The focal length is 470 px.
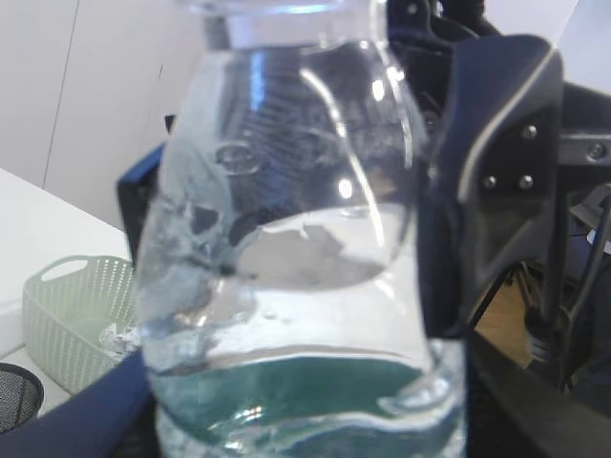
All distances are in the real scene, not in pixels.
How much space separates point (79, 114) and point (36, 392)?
1.038 m

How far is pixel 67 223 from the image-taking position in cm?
85.6

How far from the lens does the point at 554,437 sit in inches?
2.54

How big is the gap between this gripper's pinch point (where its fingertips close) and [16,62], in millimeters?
1177

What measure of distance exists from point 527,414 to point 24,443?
0.236 feet

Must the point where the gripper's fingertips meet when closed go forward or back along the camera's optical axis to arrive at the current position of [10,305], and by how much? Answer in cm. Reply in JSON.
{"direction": "forward", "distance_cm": 50.4}

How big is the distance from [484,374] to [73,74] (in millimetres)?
1329

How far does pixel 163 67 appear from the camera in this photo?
1.509 m

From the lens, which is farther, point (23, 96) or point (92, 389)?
point (23, 96)

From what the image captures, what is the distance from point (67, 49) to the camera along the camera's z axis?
1143mm

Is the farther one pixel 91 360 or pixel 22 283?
pixel 22 283

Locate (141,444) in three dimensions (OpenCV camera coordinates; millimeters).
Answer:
(-27, 38, 77)

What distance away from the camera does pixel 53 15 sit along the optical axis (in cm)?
106.7

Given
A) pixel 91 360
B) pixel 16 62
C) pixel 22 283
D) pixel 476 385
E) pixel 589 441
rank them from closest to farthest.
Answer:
pixel 589 441 → pixel 476 385 → pixel 91 360 → pixel 22 283 → pixel 16 62

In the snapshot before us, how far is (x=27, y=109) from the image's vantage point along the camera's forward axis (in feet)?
3.677

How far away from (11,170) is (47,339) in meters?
0.819

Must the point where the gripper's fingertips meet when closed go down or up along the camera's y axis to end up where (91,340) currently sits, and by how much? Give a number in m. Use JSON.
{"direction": "down", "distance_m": 0.132}

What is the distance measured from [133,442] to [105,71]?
54.68 inches

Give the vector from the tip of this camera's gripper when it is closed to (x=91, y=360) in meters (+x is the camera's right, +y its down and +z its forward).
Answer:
(-0.225, 0.121, 0.371)

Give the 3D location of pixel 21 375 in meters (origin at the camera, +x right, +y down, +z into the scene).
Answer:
(-0.252, 0.144, 0.419)

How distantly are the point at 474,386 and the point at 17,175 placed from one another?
133.7cm

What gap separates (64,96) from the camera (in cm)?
120.7

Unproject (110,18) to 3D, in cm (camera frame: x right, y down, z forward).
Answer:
(-50.4, -50.2, 122.1)

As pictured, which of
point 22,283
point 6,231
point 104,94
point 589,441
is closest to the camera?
point 589,441

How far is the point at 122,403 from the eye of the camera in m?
0.076

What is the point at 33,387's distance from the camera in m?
0.414

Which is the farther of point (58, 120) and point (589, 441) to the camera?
point (58, 120)
